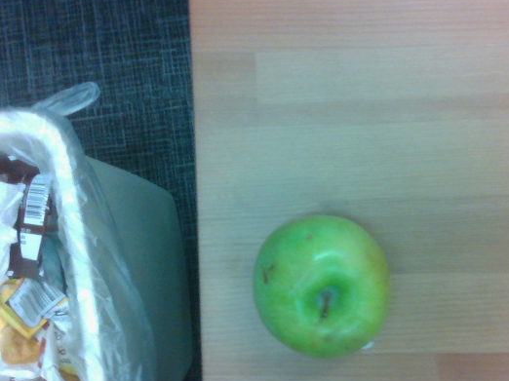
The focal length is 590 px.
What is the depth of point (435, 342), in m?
0.321
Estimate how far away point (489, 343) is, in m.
0.321
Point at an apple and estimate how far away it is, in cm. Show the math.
Pixel: (321, 284)
Edges: (321, 215), (321, 357)
Apparent size = 357 − 215 = 142 px
Actual size ≈ 6.9 cm
Distance from the camera = focal length × actual size / apparent size = 590 × 6.9 / 142 = 28.7 cm
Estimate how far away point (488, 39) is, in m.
0.333
